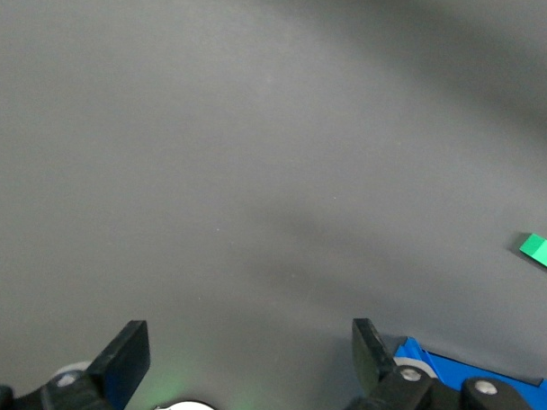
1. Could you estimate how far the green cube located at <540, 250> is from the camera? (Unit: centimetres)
58 centimetres
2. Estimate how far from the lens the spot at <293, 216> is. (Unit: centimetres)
61 centimetres
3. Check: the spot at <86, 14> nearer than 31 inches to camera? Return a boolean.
true
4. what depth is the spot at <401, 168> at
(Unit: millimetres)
580 millimetres
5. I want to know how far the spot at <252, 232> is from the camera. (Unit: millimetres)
622 millimetres
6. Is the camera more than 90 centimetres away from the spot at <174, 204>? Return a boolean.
false
